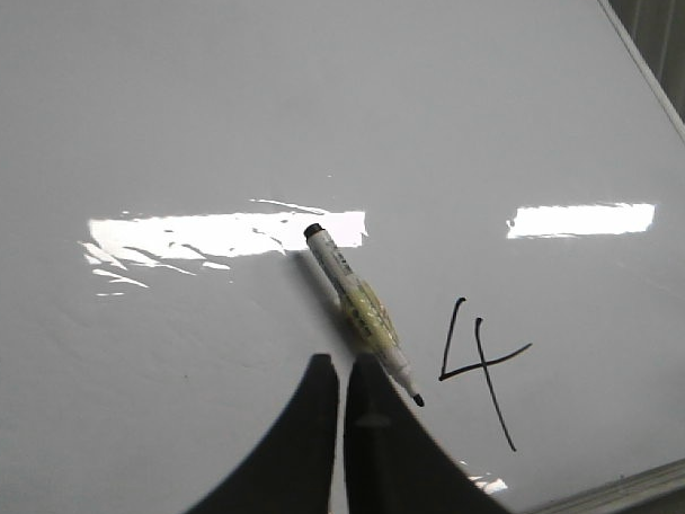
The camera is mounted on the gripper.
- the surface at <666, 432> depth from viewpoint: 16.4 inches.
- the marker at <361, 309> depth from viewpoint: 13.6 inches.
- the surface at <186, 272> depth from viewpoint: 13.1 inches.
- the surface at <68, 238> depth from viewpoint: 12.3 inches.
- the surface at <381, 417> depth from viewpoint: 3.5 inches.
